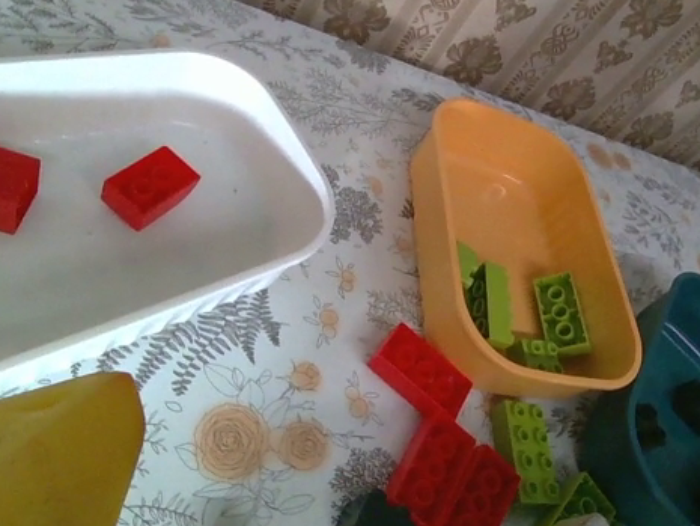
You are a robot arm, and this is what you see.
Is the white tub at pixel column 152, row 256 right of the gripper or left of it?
left

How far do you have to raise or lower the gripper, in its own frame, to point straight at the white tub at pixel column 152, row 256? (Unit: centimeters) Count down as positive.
12.2

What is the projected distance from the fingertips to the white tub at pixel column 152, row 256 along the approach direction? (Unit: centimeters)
22.6

